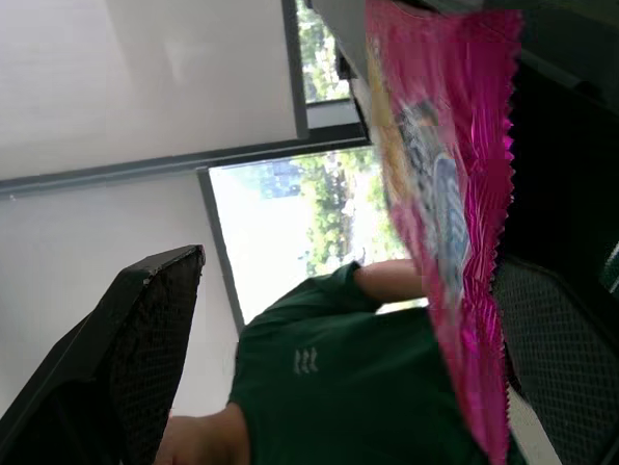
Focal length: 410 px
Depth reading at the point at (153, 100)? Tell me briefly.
0.793m.
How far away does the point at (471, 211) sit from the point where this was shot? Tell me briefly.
It's about 0.089m away.
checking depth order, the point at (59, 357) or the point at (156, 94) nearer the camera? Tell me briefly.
the point at (59, 357)
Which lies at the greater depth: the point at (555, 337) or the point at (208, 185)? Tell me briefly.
That's the point at (208, 185).
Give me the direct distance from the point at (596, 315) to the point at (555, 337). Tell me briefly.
Looks like 0.010m.
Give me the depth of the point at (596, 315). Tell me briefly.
Estimated at 0.064m.
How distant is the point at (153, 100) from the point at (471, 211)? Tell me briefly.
About 0.821m.
